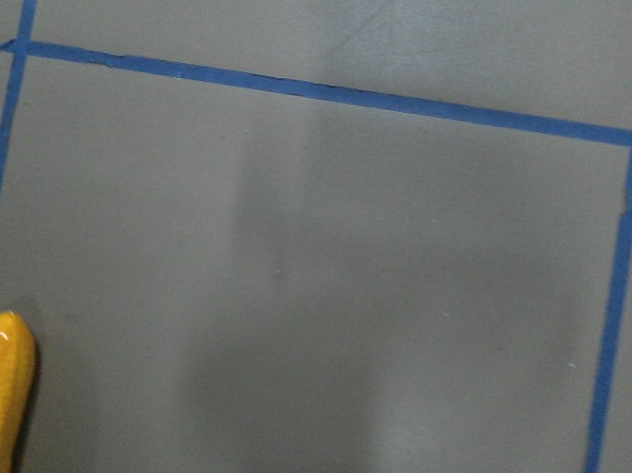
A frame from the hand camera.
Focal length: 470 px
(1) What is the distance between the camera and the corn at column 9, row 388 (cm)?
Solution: about 29.3 cm
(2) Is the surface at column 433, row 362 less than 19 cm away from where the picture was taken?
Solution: no
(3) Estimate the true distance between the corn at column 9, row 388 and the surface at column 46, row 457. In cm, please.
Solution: about 5.8 cm
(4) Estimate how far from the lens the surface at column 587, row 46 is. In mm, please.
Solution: about 287 mm
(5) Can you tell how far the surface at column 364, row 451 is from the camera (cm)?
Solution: about 29.6 cm
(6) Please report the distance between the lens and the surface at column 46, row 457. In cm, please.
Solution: about 31.3 cm
